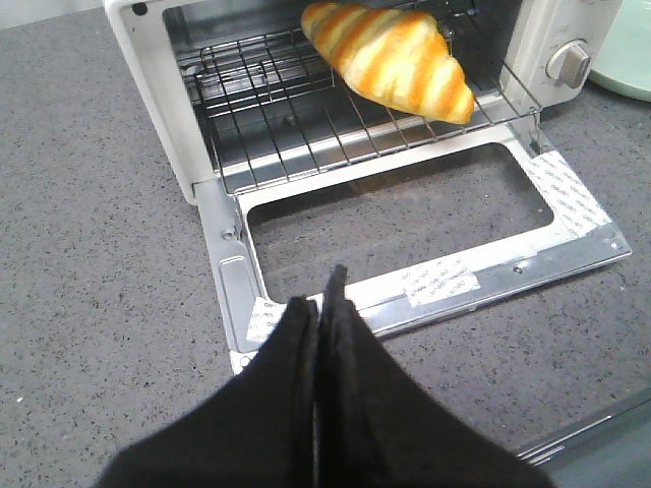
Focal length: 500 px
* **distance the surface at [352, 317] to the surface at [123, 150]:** 17.0 in
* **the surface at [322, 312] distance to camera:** 4.9 in
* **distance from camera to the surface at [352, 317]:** 4.3 in
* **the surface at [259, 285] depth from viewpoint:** 13.5 in
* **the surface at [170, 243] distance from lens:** 16.3 in
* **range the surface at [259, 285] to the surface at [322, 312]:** 8.9 in
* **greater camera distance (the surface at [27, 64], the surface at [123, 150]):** the surface at [27, 64]
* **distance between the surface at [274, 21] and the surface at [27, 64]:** 11.8 in
